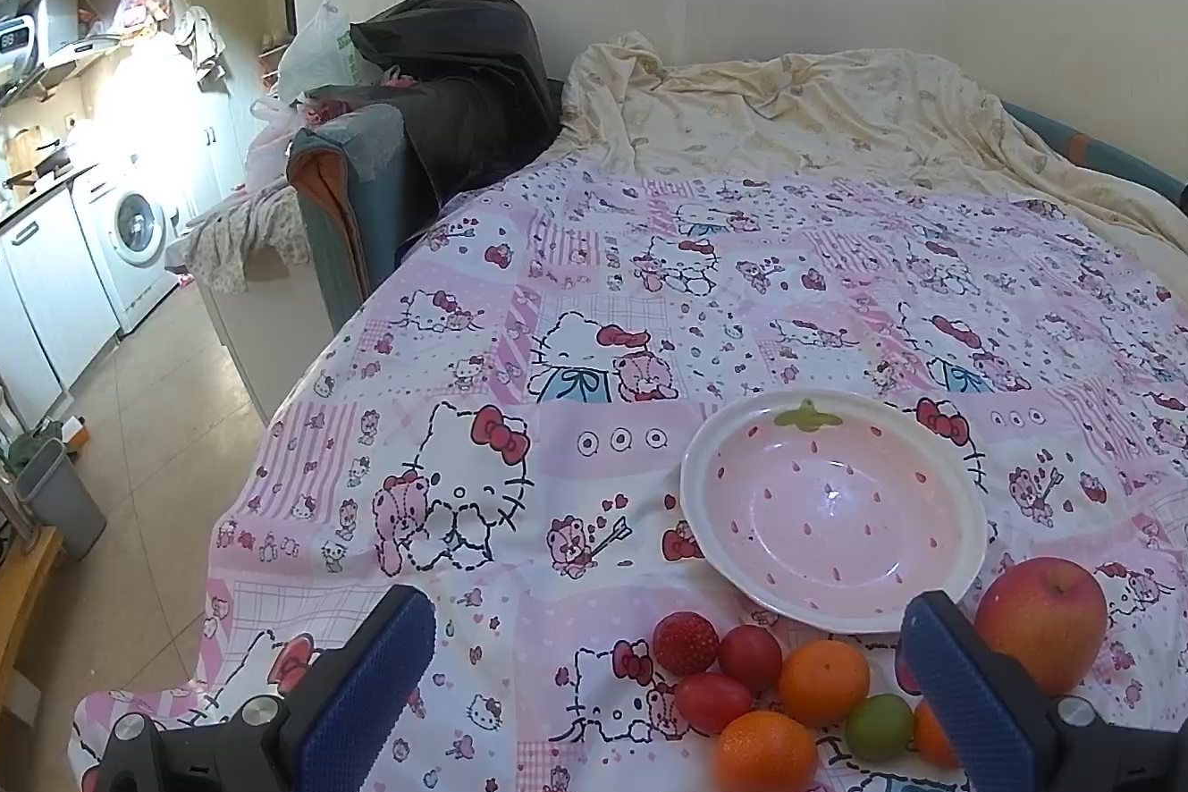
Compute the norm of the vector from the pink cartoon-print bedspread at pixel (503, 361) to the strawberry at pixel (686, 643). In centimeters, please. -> 25.1
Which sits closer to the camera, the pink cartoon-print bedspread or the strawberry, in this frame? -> strawberry
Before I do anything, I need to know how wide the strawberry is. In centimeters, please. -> 3.2
